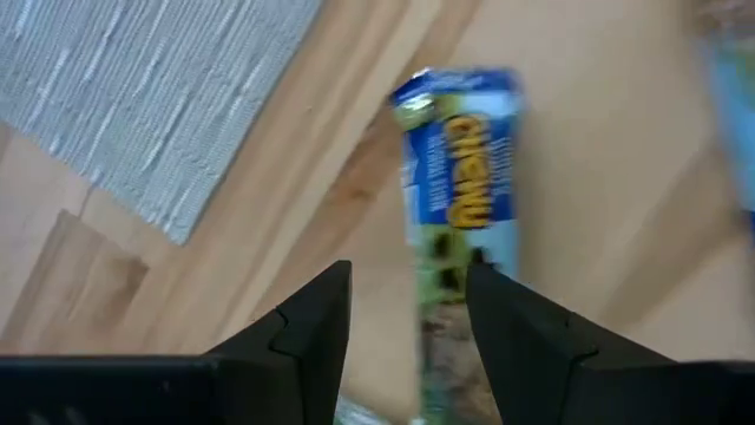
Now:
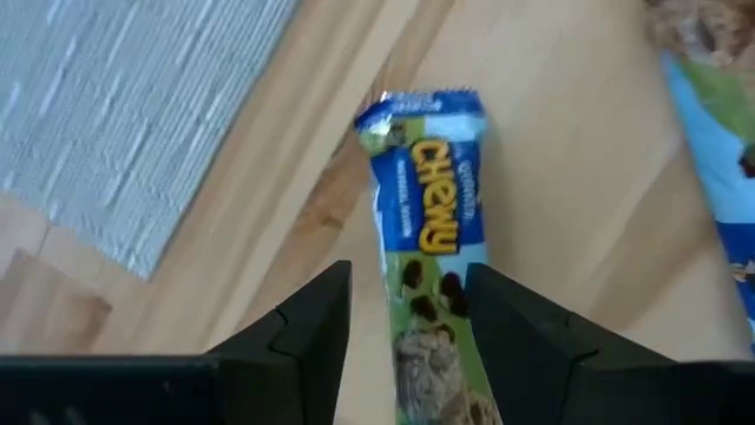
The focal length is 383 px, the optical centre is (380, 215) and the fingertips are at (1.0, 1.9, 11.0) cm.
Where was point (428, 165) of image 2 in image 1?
[461, 141]
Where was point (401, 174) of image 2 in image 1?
[433, 148]
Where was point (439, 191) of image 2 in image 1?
[471, 167]
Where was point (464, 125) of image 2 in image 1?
[500, 104]
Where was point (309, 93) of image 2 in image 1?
[345, 68]
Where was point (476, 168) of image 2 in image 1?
[508, 146]
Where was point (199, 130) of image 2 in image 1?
[238, 100]
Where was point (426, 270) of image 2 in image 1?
[454, 244]
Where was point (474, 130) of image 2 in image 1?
[510, 109]
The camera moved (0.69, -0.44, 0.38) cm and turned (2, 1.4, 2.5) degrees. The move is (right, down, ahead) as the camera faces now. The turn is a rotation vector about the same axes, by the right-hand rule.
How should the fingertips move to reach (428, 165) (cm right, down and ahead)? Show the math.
In image 1: (461, 141)
Lens distortion: small
With the camera's turn undone = (461, 141) rotated by (-2, -1.4, -2.5) degrees = (448, 152)
Parallax in x = 448 - 428 = 20 px
Pixels from centre = 448 - 380 = 68 px
Depth = (focal length · move right - pixels from centre · move ahead) / parallax = (383 · 0.69 - 68 · 0.38) / 20 = (264.27 - 25.84) / 20 = 238.43 / 20 = 11.9 cm
Right of the camera = (x - centre x) · depth / focal length = (428 - 380) · 11.9 / 383 = 1.5 cm
Down from the camera = (y - centre y) · depth / focal length = (165 - 215) · 11.9 / 383 = -1.6 cm
Offset = (right, down, depth) - fingertips = (1.5, -1.6, 11.9) - (1.0, 1.9, 11.0) = (0.5, -3.5, 0.9) cm
Would closing now pinch that exact spot? no
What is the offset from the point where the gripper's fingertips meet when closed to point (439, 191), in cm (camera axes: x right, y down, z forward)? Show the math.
In image 1: (471, 167)
Lens distortion: small
With the camera's turn undone = (471, 167) rotated by (-2, -1.4, -2.5) degrees = (459, 177)
Parallax in x = 459 - 439 = 20 px
Pixels from centre = 459 - 380 = 79 px
Depth = (focal length · move right - pixels from centre · move ahead) / parallax = (383 · 0.69 - 79 · 0.38) / 20 = (264.27 - 30.02) / 20 = 234.25 / 20 = 11.7 cm
Right of the camera = (x - centre x) · depth / focal length = (439 - 380) · 11.7 / 383 = 1.8 cm
Down from the camera = (y - centre y) · depth / focal length = (191 - 215) · 11.7 / 383 = -0.7 cm
Offset = (right, down, depth) - fingertips = (1.8, -0.7, 11.7) - (1.0, 1.9, 11.0) = (0.8, -2.6, 0.7) cm
Would closing now pinch that exact spot? no
